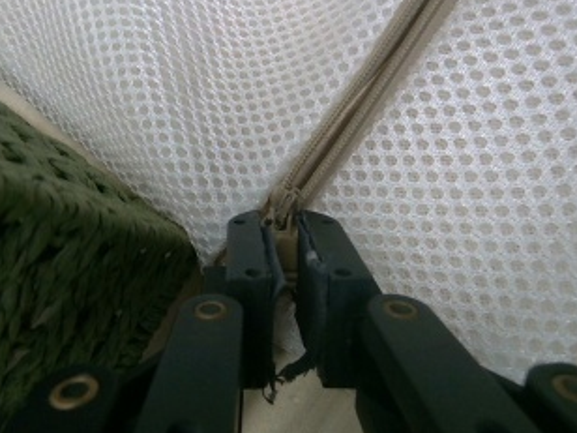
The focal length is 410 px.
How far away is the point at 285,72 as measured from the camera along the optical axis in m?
0.124

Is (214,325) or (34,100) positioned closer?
(214,325)

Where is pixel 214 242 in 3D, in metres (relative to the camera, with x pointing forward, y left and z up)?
(0.109, 0.020, -0.007)

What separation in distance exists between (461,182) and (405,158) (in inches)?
0.56

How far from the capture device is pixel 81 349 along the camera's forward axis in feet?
0.301

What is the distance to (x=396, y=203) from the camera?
10.4cm

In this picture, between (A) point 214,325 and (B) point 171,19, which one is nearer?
(A) point 214,325

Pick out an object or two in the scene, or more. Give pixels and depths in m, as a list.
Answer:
- beige zipper [356, 115]: 0.112 m

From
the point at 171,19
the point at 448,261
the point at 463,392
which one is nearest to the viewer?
the point at 463,392

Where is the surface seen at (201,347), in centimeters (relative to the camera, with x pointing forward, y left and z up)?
(6.2, 1.4, -2.0)

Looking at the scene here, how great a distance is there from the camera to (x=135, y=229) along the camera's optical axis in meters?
0.089

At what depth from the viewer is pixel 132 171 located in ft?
0.406

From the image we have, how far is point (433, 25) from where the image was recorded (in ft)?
0.366

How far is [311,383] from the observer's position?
0.093 m

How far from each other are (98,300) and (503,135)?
0.335 feet

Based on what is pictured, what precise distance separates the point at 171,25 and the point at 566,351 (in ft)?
0.478

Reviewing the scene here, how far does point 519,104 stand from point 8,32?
7.25 inches

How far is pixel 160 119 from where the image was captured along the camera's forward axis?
123 millimetres
